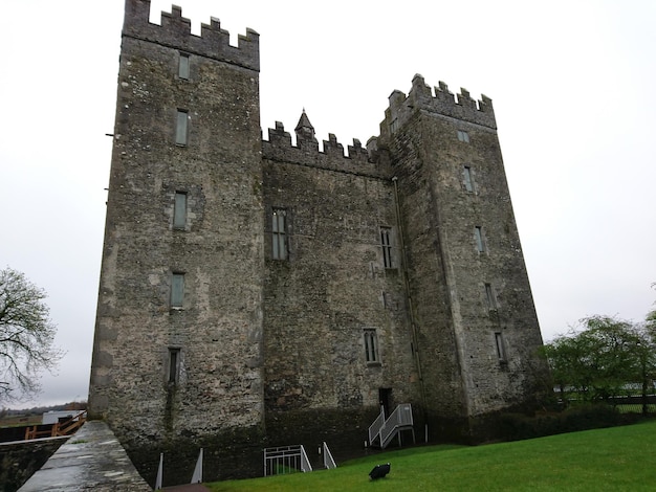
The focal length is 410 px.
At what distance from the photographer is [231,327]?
13820 millimetres

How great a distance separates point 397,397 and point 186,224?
11.6 metres

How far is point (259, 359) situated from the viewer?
45.9ft

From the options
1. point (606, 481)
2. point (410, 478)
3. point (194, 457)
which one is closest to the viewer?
point (606, 481)

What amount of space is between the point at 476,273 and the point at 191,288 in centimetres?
1239

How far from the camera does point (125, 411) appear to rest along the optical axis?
38.4 feet

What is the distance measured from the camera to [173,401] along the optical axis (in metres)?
12.4

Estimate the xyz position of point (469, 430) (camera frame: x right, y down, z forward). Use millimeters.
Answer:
(5477, 7134, 15781)

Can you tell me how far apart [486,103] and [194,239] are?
709 inches

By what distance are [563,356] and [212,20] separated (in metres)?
20.8

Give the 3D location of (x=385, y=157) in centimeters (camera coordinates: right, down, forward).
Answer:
(310, -481, 2222)

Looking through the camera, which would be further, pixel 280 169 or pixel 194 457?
pixel 280 169

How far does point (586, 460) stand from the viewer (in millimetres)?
9414

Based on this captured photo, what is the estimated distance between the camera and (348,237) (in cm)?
1952

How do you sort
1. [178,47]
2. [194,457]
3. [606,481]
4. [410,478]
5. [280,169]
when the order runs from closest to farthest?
[606,481], [410,478], [194,457], [178,47], [280,169]

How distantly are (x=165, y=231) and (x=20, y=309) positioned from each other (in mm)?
15553

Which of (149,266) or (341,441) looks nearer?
(149,266)

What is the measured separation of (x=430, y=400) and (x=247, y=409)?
8.66m

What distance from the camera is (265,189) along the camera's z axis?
18.2 meters

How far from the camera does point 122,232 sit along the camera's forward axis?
517 inches

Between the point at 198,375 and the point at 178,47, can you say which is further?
the point at 178,47

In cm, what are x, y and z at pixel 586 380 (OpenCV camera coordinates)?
(1086, 566, 1720)

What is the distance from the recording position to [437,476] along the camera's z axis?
898 centimetres
